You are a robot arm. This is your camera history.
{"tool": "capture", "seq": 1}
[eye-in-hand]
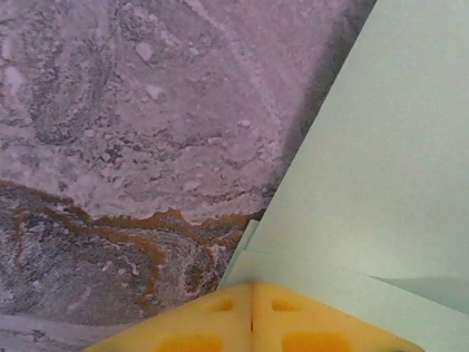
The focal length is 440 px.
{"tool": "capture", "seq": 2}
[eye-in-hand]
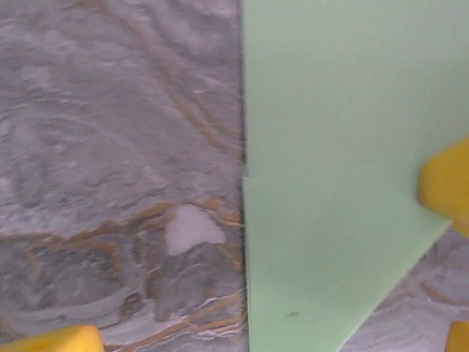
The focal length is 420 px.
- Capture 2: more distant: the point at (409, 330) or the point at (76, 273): The point at (409, 330)
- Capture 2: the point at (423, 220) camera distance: 7.3 inches
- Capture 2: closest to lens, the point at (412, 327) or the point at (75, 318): The point at (75, 318)
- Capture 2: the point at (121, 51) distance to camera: 6.3 inches
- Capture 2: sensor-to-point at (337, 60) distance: 7.3 inches
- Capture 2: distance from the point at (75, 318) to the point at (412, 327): 5.4 inches
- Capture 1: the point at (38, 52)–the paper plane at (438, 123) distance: 2.9 inches
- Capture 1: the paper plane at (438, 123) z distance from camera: 3.4 inches
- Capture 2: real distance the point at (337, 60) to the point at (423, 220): 3.2 inches
